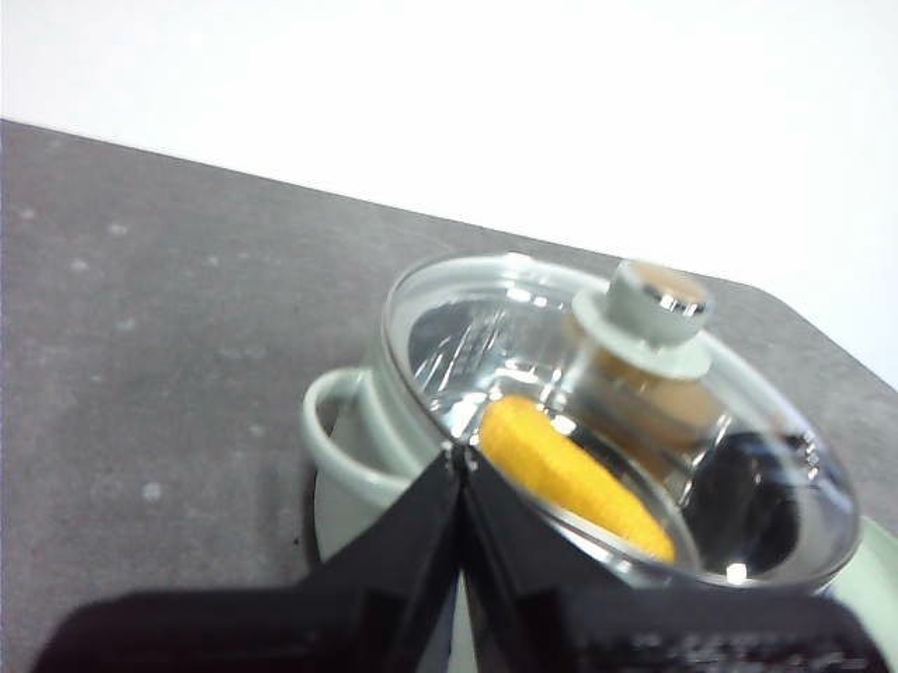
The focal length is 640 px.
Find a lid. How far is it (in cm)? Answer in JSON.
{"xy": [749, 494], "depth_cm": 34.7}
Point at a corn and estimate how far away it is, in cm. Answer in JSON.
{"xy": [519, 438], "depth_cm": 34.6}
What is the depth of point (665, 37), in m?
0.77
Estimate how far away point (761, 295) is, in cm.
102.4
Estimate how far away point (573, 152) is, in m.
0.83
